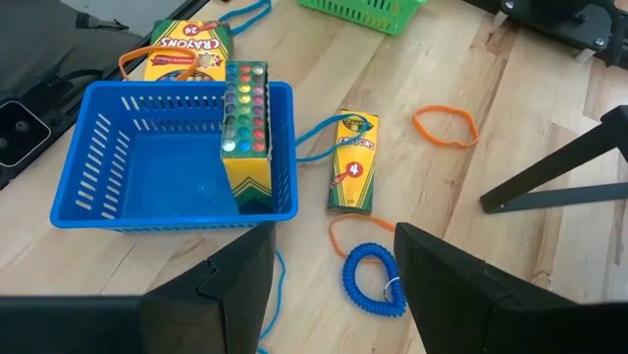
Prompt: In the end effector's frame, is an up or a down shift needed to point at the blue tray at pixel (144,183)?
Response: In the gripper's own frame, the vertical direction toward the blue tray at pixel (144,183) is down.

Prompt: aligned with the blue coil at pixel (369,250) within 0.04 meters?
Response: No.

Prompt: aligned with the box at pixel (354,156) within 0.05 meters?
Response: Yes.

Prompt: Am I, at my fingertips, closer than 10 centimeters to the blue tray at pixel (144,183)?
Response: No.

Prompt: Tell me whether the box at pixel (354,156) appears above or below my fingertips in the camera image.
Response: In the camera image, the box at pixel (354,156) is above the fingertips.

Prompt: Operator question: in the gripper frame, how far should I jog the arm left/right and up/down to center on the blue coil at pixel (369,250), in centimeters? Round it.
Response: Aligning the claw with the blue coil at pixel (369,250) in the tool frame takes 3 centimeters to the right and 8 centimeters down.

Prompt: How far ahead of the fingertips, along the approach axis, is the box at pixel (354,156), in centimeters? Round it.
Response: Roughly 17 centimeters ahead of the tips.

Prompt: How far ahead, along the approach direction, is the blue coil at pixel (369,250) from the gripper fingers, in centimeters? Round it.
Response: The blue coil at pixel (369,250) is 12 centimeters ahead.

